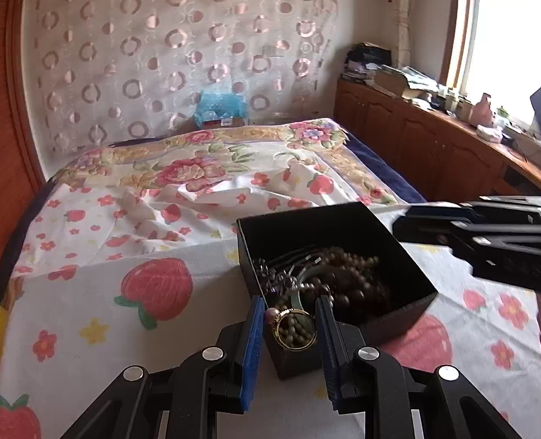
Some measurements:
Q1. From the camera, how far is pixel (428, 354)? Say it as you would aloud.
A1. one hundred eighty millimetres

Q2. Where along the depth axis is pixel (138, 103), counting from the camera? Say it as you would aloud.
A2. one thousand six hundred sixteen millimetres

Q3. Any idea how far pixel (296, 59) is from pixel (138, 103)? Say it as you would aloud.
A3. one thousand two hundred twenty-five millimetres

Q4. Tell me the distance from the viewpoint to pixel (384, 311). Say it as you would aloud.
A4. two hundred two millimetres

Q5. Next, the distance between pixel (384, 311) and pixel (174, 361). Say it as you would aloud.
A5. one hundred seventy-nine millimetres

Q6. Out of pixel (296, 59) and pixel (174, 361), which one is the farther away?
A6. pixel (296, 59)

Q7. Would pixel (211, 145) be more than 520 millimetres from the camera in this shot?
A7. yes

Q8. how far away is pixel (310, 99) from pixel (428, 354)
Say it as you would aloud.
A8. two thousand one hundred sixty-four millimetres

